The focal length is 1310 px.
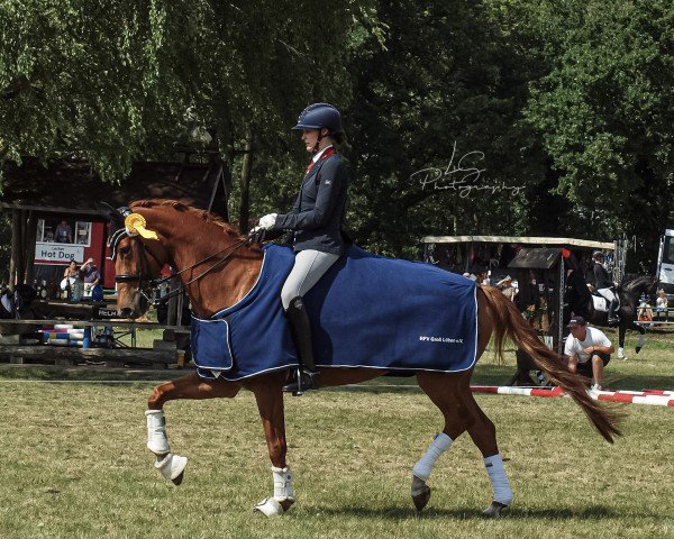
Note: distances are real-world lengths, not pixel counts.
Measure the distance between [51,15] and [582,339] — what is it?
9620 mm

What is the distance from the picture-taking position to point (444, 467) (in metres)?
12.2

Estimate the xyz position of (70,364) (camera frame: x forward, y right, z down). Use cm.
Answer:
(2431, -494, 176)

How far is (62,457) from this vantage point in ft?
39.9

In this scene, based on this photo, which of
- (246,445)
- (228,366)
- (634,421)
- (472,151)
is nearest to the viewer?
(228,366)

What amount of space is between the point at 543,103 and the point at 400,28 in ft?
19.2

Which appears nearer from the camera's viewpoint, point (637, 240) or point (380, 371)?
point (380, 371)

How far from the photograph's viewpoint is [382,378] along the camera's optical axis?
81.3 feet

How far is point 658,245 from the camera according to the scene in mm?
53531

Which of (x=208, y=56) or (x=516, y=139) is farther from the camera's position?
(x=516, y=139)

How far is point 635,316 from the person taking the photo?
31594mm

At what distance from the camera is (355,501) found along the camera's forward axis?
10.1 m

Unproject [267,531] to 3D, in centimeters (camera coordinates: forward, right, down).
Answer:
(862, -45, 172)

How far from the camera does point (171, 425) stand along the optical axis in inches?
583

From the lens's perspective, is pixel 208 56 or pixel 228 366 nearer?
pixel 228 366

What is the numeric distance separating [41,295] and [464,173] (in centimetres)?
2229

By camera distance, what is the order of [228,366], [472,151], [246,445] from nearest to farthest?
[228,366] → [246,445] → [472,151]

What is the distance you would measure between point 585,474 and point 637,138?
1526 inches

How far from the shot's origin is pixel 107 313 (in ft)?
87.3

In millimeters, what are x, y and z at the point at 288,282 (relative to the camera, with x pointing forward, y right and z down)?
(9453, -352, 93)

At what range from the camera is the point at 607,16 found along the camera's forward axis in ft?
163

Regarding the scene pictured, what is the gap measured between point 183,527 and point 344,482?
2.62 metres

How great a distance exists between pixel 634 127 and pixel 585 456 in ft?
124
